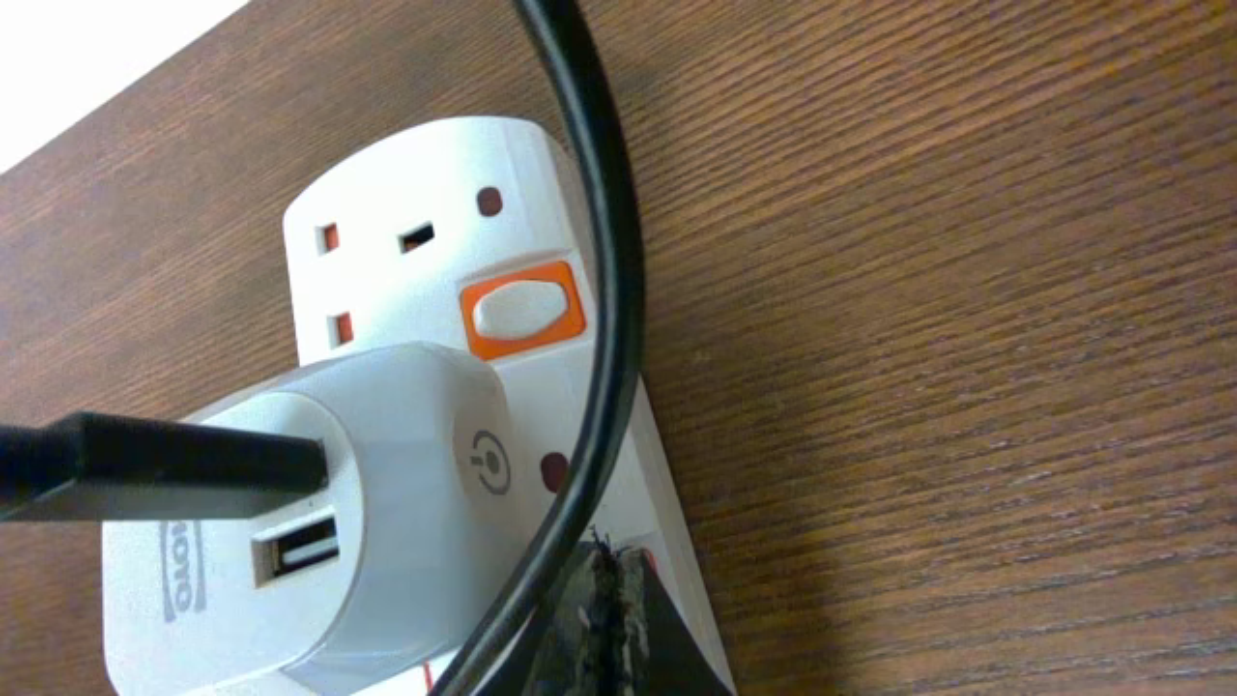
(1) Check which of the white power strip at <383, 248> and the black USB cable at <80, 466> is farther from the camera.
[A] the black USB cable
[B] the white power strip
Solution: [B]
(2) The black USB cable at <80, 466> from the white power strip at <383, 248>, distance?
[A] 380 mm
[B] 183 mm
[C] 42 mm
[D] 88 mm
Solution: [D]
